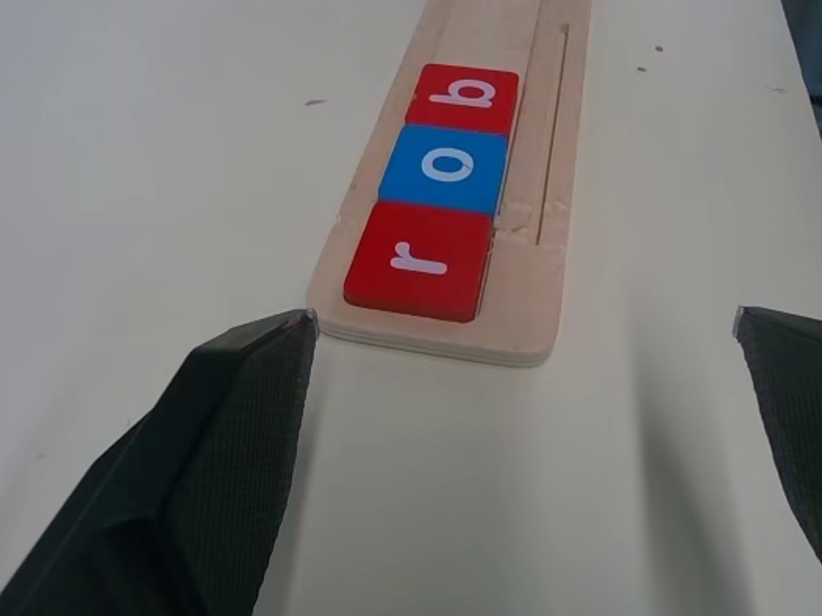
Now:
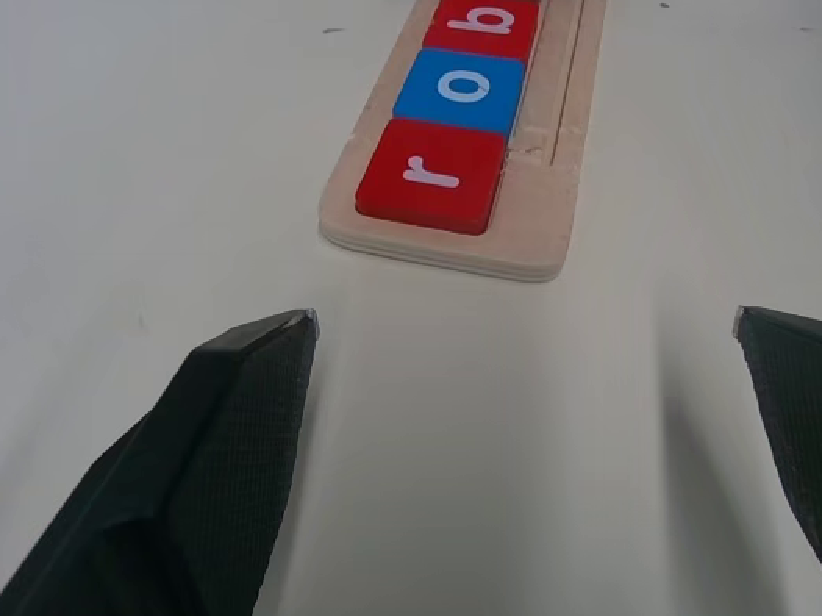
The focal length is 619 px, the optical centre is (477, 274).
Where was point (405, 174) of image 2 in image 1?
[393, 261]
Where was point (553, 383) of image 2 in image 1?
[548, 474]
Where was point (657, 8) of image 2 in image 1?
[633, 75]
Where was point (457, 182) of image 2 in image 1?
[444, 268]
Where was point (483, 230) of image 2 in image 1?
[472, 317]
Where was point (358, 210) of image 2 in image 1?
[347, 300]
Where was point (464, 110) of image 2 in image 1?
[449, 190]
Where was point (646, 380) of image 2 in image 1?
[639, 467]
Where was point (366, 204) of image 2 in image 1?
[354, 293]
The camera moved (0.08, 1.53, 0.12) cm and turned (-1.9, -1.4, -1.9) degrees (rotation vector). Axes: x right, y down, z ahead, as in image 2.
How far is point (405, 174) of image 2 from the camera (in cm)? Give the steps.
Same point in image 1: (393, 261)
Lens distortion: small
With the camera's turn undone = (393, 261) rotated by (1.9, 1.4, 1.9) degrees = (409, 238)
Shift in y = 238 − 174 = 64 px
Pixels from centre = 238 − 274 = -36 px
Depth = (focal length × move down − pixels from centre × move ahead) / shift = (619 × 1.53 − (-36) × 0.12) / 64 = (947.07 − (-4.32)) / 64 = 951.39 / 64 = 14.9 cm
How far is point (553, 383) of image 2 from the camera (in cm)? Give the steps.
Same point in image 1: (548, 474)
Lens distortion: small
With the camera's turn undone = (548, 474) rotated by (1.9, 1.4, 1.9) degrees = (556, 455)
Shift in y = 455 − 383 = 72 px
Pixels from centre = 455 − 274 = 181 px
Depth = (focal length × move down − pixels from centre × move ahead) / shift = (619 × 1.53 − 181 × 0.12) / 72 = (947.07 − 21.72) / 72 = 925.35 / 72 = 12.9 cm
